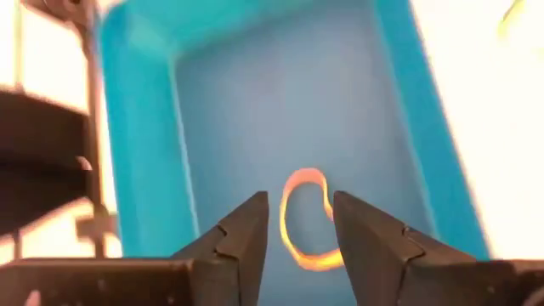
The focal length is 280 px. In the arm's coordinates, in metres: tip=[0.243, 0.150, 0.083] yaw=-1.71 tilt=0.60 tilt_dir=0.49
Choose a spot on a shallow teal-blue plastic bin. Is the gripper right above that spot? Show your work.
Shallow teal-blue plastic bin: pixel (263, 88)
Where the gripper would land: (335, 195)
Error right in the image: about -0.053 m
Error up in the image: about 0.080 m
Image right, in the arm's axes = (cos(yaw), sin(yaw)) = (cos(-1.71), sin(-1.71)) = (-0.139, -0.990)
Image up, in the arm's axes = (-sin(yaw), cos(yaw)) = (0.990, -0.139)
Move = error right * image right + error up * image up = -0.053 * (-0.139, -0.990) + 0.080 * (0.990, -0.139) = (0.087, 0.041) m
Target = tip + move = (0.243, 0.150) + (0.087, 0.041) = (0.330, 0.191) m
Distance to move = sqrt(0.087^2 + 0.041^2) = 0.096 m
Lined up (within 0.02 m)? 0.096 >= 0.02, so no
